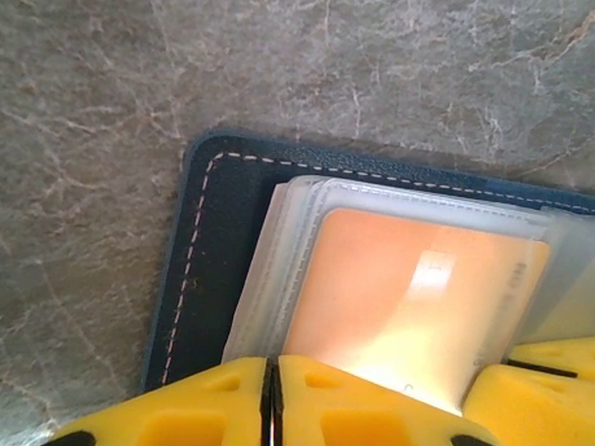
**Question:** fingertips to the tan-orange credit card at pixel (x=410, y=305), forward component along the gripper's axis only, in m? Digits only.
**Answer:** 0.011

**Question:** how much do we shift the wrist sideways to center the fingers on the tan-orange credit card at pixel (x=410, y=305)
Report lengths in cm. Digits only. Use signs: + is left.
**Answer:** -2.7

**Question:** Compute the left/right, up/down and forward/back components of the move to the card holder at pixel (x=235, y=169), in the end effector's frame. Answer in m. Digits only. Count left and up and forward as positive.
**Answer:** (0.006, 0.040, 0.005)

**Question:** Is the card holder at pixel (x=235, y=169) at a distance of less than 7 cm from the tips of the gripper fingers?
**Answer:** yes

